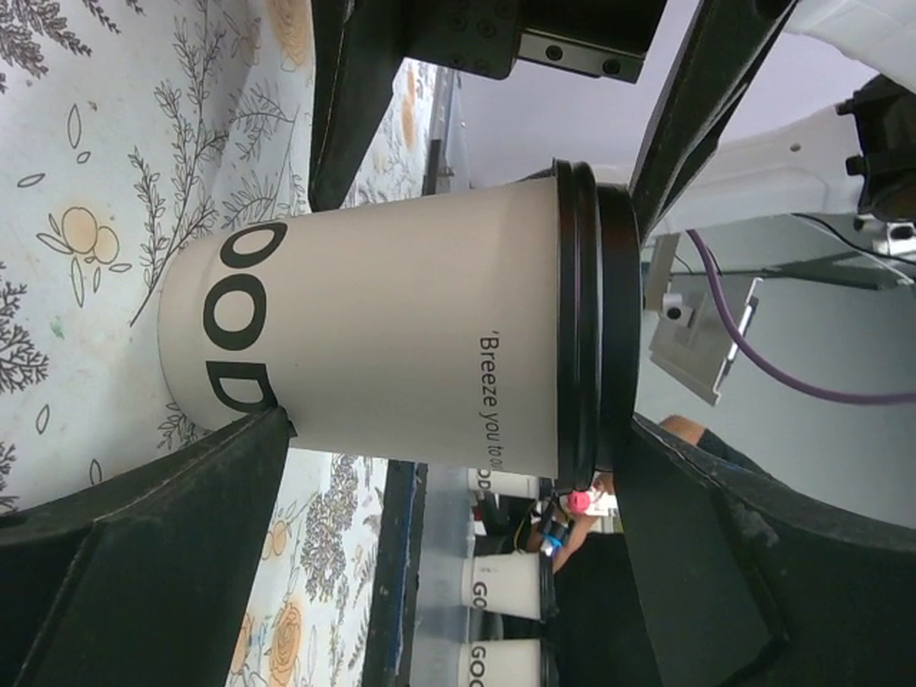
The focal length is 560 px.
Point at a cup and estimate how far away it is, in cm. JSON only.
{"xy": [507, 583], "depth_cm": 73.8}
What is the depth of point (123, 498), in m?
0.082
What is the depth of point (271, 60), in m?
0.209
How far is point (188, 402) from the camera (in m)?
0.150
